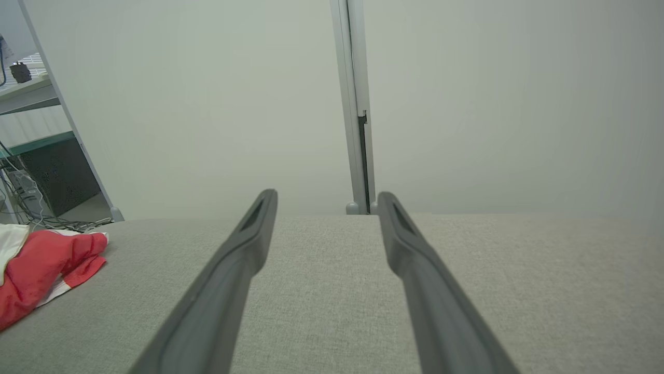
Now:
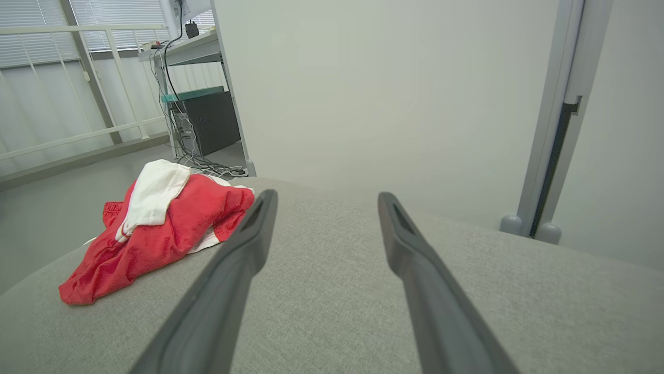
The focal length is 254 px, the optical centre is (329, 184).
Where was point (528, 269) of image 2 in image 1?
[325, 235]
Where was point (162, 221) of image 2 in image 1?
[2, 282]
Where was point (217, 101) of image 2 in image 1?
[62, 150]
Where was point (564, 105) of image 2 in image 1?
[358, 118]
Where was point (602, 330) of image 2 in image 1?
[355, 257]
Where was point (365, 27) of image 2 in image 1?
[203, 69]
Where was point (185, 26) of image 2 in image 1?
[11, 68]
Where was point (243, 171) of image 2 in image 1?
[110, 222]
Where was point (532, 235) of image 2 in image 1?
[370, 212]
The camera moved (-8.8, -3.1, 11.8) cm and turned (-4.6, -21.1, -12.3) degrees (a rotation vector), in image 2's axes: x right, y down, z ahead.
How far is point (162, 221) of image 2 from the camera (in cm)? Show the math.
Same point in image 1: (2, 282)
Lens distortion: too large to triangulate
Estimated depth: about 32.9 cm
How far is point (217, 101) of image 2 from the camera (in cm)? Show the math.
Same point in image 1: (62, 150)
Lens distortion: too large to triangulate
Estimated depth: about 210.4 cm
